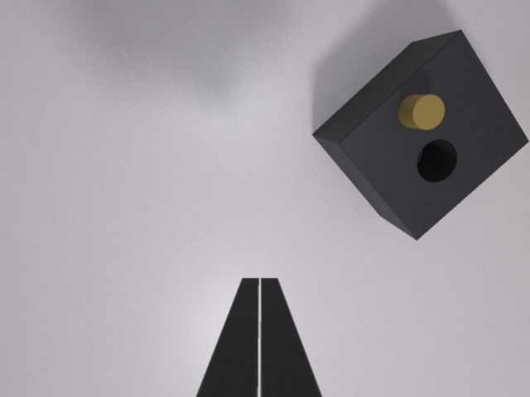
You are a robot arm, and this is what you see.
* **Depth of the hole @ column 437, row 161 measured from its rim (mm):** 27
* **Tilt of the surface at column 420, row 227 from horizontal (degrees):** 0
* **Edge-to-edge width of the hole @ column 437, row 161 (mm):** 19
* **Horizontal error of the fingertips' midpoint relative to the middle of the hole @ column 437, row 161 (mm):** 90
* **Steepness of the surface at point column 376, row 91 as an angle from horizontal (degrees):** 90
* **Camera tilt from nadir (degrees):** 18
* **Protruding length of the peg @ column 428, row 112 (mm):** 11
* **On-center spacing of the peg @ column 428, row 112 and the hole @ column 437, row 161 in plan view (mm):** 25
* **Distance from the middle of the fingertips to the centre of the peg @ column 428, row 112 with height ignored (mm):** 89
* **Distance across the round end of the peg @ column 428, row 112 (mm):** 13
